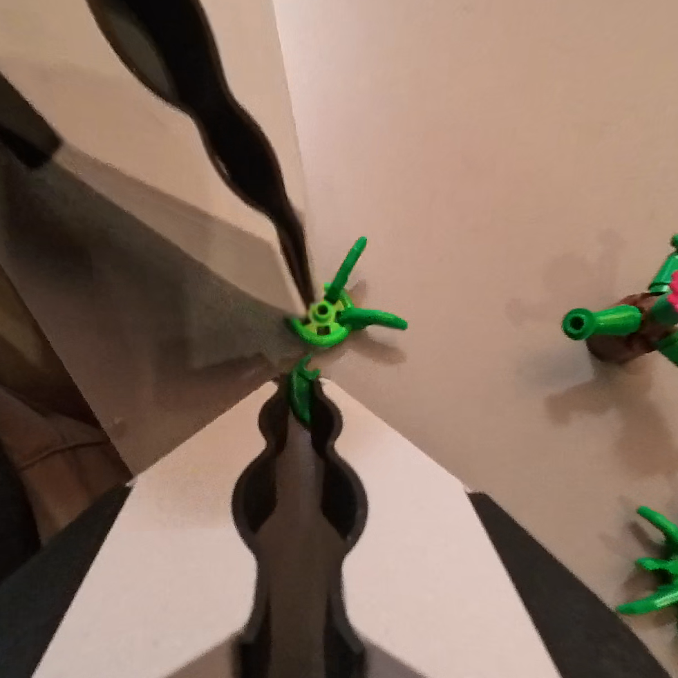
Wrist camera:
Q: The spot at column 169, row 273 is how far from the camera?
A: 163 mm
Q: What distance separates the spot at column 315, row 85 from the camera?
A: 181 mm
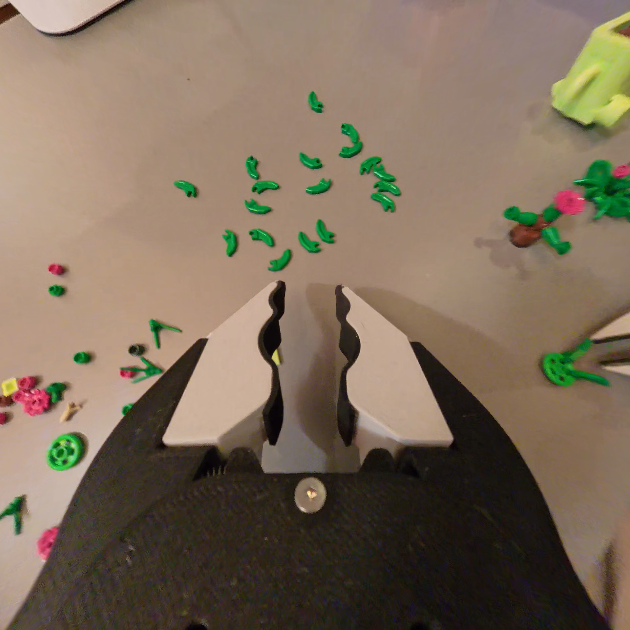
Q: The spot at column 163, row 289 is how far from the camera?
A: 175 mm
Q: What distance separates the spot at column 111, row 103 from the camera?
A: 213 mm
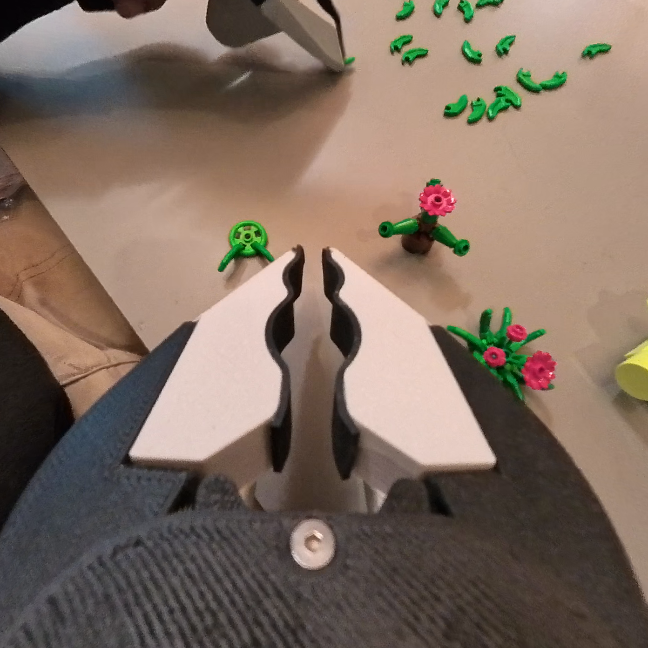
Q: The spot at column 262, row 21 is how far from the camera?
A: 181 mm
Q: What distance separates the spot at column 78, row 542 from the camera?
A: 56 mm
